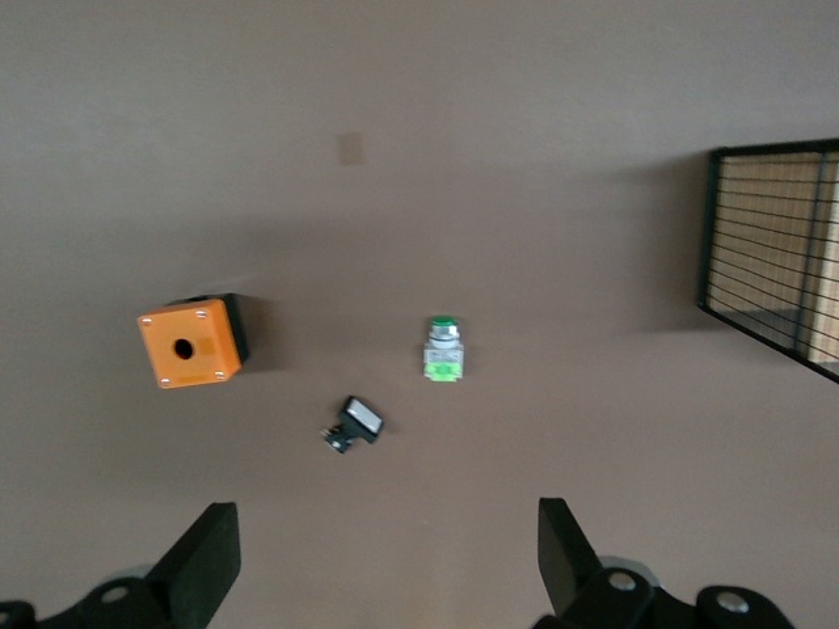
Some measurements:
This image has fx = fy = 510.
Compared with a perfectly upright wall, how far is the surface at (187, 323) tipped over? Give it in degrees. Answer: 87
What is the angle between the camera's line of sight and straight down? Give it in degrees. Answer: 17
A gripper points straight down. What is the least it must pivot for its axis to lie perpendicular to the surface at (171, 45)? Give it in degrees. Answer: 0
